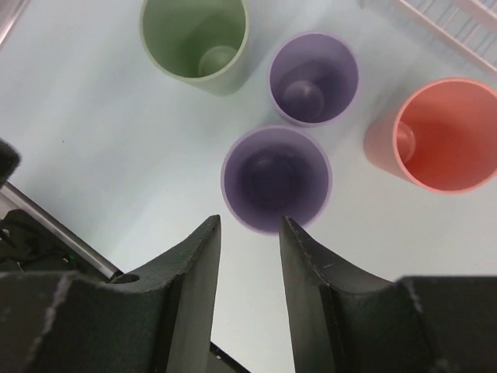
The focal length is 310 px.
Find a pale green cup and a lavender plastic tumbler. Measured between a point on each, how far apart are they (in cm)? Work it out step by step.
Pale green cup: pixel (194, 39), depth ≈ 32.2 cm
Lavender plastic tumbler: pixel (276, 171), depth ≈ 35.2 cm
Difference across the image ≈ 16.6 cm
Depth difference = 35.2 - 32.2 = 3.0 cm
Straight-line distance = sqrt(difference across the image^2 + depth difference^2) = sqrt(16.6^2 + 3.0^2) = 16.9 cm
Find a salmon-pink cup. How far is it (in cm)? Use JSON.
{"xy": [436, 143], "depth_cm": 30.4}
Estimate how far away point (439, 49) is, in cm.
33.5
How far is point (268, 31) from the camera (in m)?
0.348
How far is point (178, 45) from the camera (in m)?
0.303
